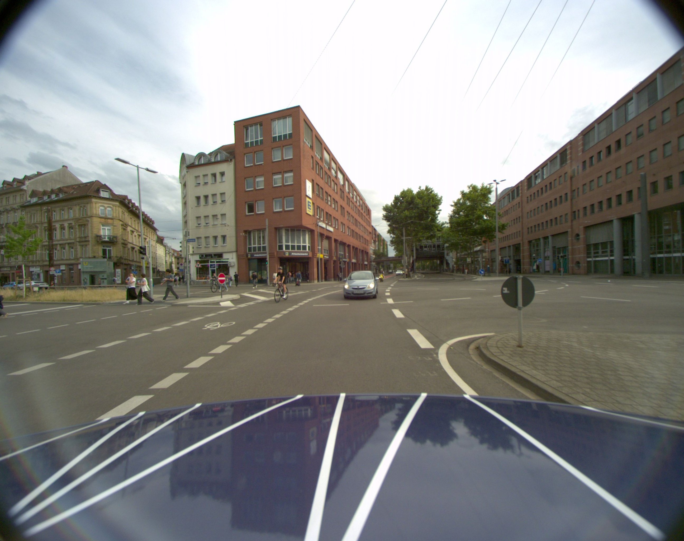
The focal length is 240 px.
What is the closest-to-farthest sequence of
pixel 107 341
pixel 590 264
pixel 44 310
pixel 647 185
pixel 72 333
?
pixel 107 341 < pixel 72 333 < pixel 44 310 < pixel 647 185 < pixel 590 264

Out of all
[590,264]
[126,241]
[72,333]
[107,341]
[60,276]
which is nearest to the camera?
[107,341]

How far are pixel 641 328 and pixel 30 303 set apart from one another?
29.4 m

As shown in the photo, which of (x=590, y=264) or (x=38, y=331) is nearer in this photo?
(x=38, y=331)

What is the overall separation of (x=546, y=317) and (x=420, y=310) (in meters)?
3.96

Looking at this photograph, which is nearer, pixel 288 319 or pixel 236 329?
pixel 236 329

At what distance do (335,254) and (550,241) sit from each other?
37.5 meters

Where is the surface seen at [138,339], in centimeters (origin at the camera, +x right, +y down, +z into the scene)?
(-552, 179, 648)

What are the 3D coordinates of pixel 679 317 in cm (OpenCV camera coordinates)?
(1010, 132, 721)

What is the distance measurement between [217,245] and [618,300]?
127ft

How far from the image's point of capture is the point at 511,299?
13.9 ft

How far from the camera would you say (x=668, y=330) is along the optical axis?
19.7 ft

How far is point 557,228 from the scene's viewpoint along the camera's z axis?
3956 centimetres

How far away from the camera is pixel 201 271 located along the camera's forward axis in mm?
35930

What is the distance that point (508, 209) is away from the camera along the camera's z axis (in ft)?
194

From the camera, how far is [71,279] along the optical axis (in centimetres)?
4267

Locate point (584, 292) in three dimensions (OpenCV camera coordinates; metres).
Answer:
(13.15, 1.05, 13.09)

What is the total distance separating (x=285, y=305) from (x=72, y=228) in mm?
55828

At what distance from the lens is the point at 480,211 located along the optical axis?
44.6 meters

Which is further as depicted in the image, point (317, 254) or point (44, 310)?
point (317, 254)

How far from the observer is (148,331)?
7463 mm

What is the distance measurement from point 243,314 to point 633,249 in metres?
41.5

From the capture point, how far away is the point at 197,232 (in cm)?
3445
